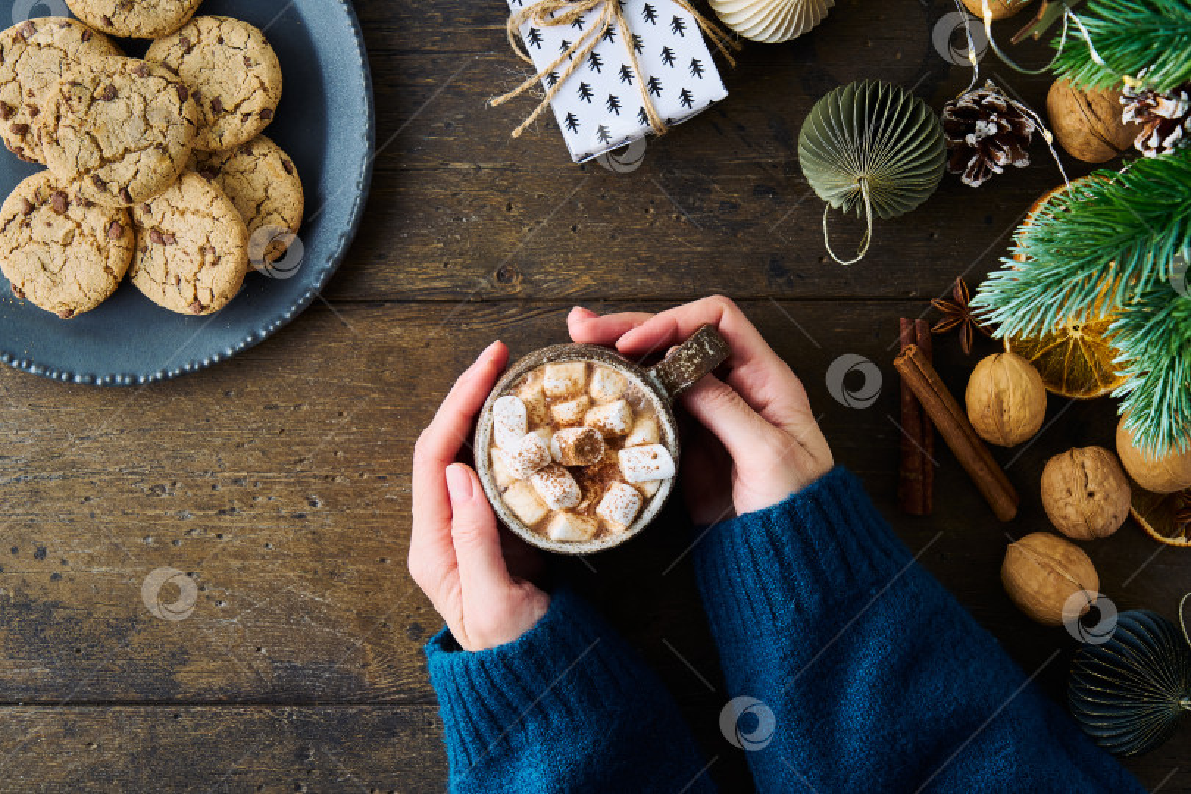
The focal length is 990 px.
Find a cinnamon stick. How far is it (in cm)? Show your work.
Pixel: (910, 440)
Opposite edges: (906, 318), (915, 515)
Apparent size = √((915 - 906)² + (515 - 318)²) = 197 px
Actual size ≈ 10.2 cm
Distance = focal length × actual size / apparent size = 990 × 10.2 / 197 = 51.3 cm
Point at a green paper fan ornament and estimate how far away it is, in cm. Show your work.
Pixel: (871, 153)
Opposite edges: (840, 263), (890, 84)
Apparent size = √((890 - 840)² + (263 - 84)²) = 186 px
Actual size ≈ 8.9 cm
Distance = focal length × actual size / apparent size = 990 × 8.9 / 186 = 47.4 cm
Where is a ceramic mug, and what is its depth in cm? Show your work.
Pixel: (640, 378)
Opposite edges: (493, 508), (722, 337)
Apparent size = √((722 - 493)² + (508 - 337)²) = 286 px
Actual size ≈ 11.8 cm
Distance = focal length × actual size / apparent size = 990 × 11.8 / 286 = 40.8 cm
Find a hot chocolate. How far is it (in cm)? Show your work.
Pixel: (577, 450)
Opposite edges: (525, 374), (630, 527)
Apparent size = √((630 - 525)² + (527 - 374)²) = 186 px
Actual size ≈ 7.6 cm
Distance = focal length × actual size / apparent size = 990 × 7.6 / 186 = 40.5 cm
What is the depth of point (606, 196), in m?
0.526
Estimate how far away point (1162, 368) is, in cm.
35.8
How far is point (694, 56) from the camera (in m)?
0.498
